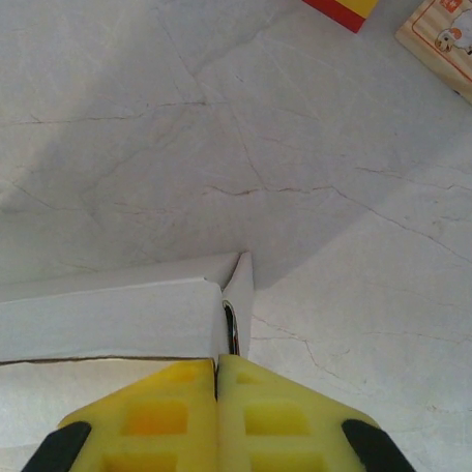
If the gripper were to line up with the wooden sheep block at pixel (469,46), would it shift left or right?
Should be right.

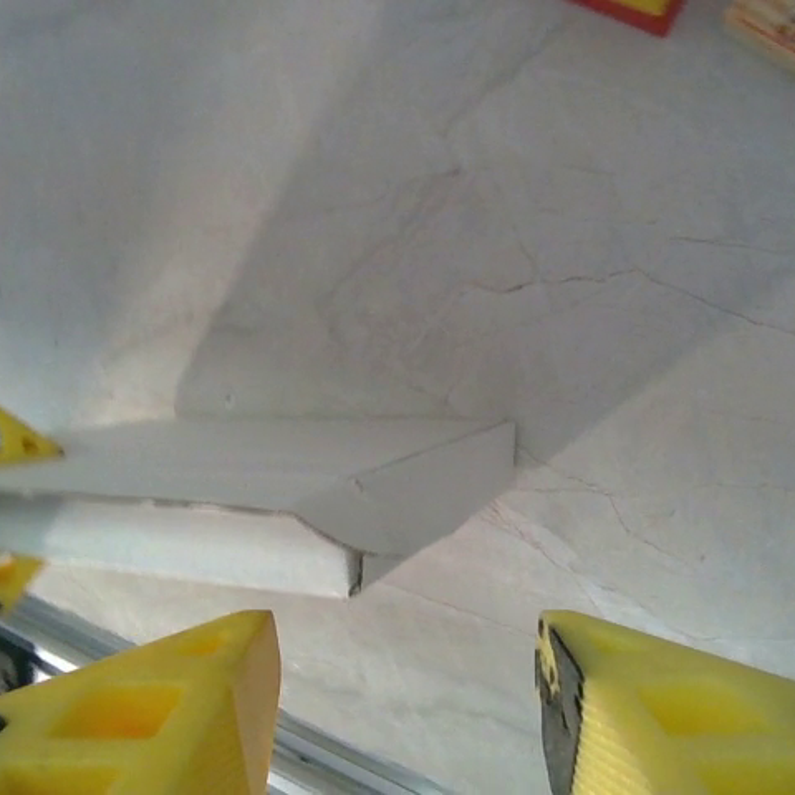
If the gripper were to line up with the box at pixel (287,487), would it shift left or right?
Should be left.

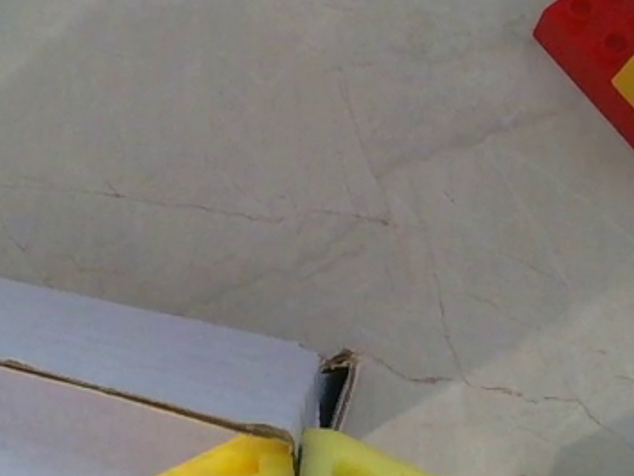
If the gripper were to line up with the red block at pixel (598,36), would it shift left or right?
Should be right.

